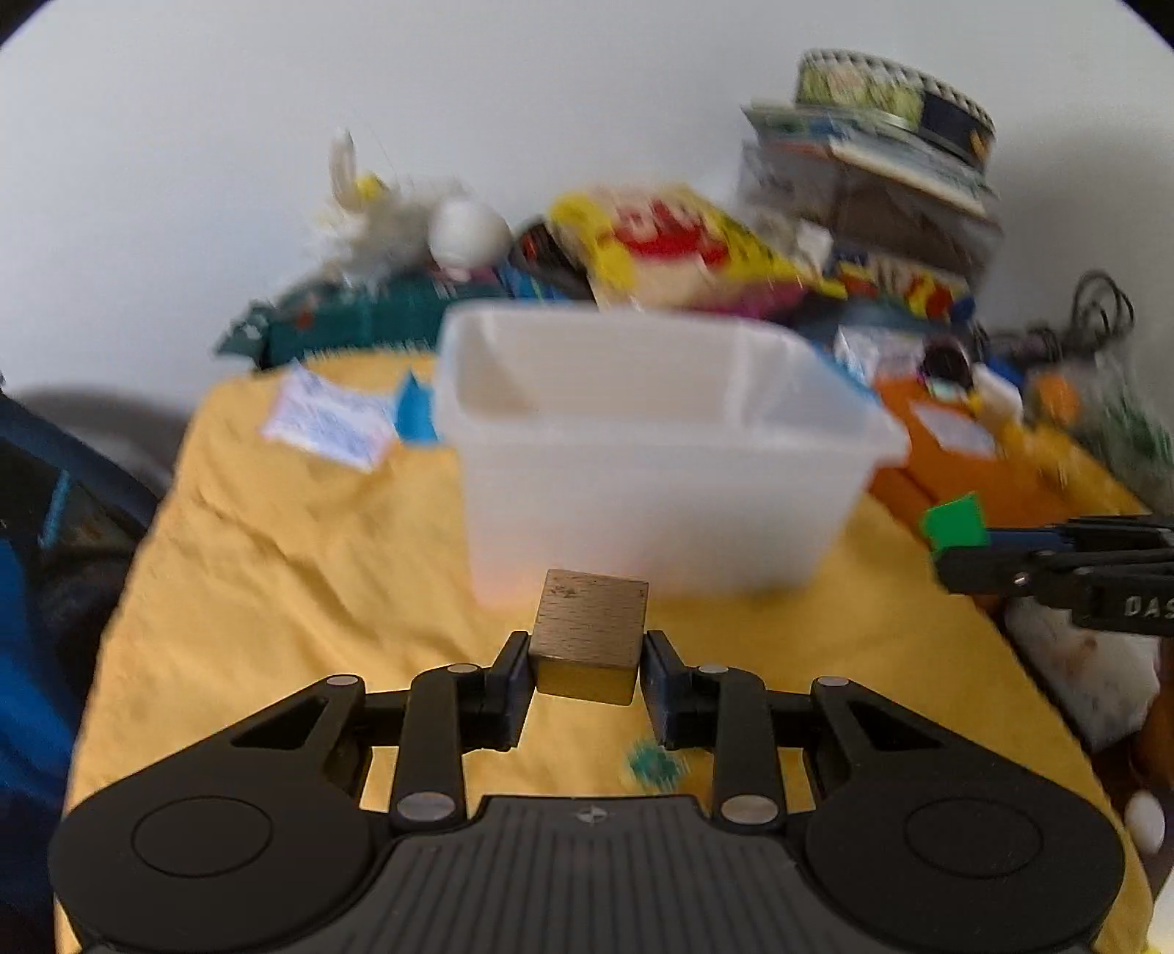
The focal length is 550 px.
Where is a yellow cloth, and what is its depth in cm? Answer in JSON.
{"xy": [293, 588], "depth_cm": 29.8}
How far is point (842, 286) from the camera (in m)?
0.54
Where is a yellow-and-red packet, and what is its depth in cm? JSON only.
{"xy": [660, 250], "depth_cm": 48.8}
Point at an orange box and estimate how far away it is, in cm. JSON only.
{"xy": [976, 470], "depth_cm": 37.9}
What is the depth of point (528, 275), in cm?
55.7
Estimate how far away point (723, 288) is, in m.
0.52
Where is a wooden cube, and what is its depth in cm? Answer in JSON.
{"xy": [588, 637], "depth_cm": 14.0}
